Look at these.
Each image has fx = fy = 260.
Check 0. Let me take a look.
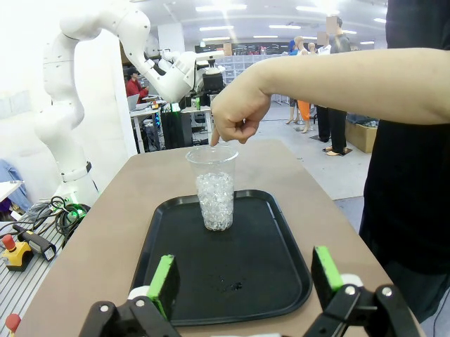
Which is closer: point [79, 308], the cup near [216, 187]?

Between the cup near [216, 187] and point [79, 308], the nearer to the camera turns out to be point [79, 308].

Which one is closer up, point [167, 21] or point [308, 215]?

For point [167, 21] versus point [308, 215], closer to the camera is point [308, 215].

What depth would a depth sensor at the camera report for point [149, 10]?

The camera depth at point [149, 10] is 435.3 cm.

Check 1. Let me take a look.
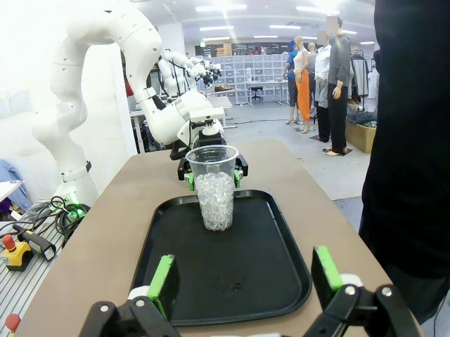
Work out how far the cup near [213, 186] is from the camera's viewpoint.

In camera coordinates, the cup near [213, 186] has a depth of 42.6 cm.

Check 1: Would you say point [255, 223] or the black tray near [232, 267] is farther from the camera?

As for point [255, 223] and the black tray near [232, 267], the farther away is point [255, 223].

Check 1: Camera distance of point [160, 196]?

The distance from the camera to point [160, 196] is 62.7 cm.

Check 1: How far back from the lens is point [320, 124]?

The range from the camera to point [320, 124] is 348.3 cm.

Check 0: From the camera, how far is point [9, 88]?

Relative to the camera, point [9, 88] sits at a depth of 157.7 cm.

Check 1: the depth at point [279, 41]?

Relative to the camera, point [279, 41] sits at a depth of 539.0 cm.

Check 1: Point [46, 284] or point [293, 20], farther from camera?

When point [46, 284] and point [293, 20] are compared by camera distance, the farther is point [293, 20].

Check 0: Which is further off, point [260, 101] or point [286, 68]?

As for point [260, 101] and point [286, 68], the farther away is point [260, 101].

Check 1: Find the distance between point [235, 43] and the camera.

Seen from the camera, point [235, 43] lies at a depth of 541.1 cm.

